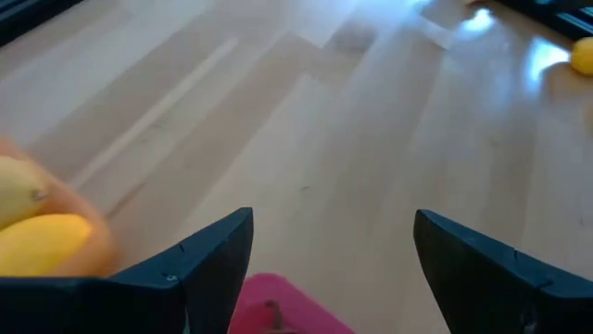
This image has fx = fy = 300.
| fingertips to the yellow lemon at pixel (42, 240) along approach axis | 0.05 m |
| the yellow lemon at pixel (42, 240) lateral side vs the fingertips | left |
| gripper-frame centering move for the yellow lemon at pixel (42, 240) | left 0.16 m; down 0.04 m |
